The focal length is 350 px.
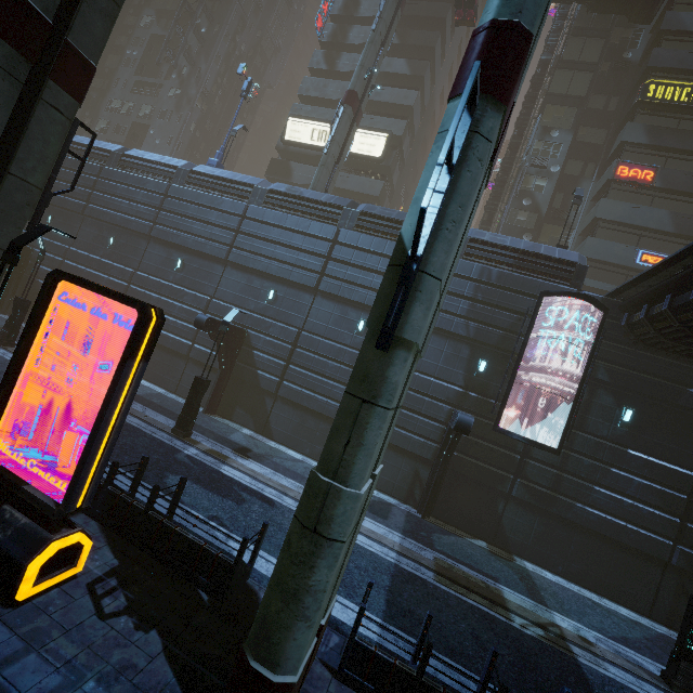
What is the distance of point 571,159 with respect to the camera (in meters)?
28.6

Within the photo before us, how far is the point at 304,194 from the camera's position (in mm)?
20328

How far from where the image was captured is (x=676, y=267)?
1174cm

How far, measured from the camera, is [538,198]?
89.4 ft

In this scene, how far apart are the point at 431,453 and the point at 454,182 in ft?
45.1

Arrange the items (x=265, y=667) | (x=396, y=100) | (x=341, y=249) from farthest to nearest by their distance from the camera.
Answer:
(x=396, y=100) > (x=341, y=249) > (x=265, y=667)

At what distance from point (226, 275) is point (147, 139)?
35.0 meters

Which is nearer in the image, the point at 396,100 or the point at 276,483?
the point at 276,483

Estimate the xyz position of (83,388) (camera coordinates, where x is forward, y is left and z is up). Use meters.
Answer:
(15.37, 11.65, -1.85)

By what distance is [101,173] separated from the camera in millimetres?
23578

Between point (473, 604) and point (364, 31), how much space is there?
4500 centimetres

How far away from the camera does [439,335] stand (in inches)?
666

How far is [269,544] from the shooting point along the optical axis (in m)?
9.09

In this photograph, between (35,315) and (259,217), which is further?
(259,217)

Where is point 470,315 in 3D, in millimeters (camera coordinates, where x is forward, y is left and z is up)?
(16500, -5904, 1470)

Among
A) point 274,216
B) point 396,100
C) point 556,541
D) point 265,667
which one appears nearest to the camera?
point 265,667

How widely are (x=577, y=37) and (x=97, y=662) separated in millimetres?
44020

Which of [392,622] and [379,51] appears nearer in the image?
[392,622]

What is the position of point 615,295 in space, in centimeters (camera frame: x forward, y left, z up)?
(1515, -1176, 225)

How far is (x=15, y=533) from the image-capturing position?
17.7 ft

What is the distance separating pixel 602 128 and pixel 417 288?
116 ft

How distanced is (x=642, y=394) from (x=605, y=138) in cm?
2487

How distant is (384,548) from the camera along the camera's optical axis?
11.3 m
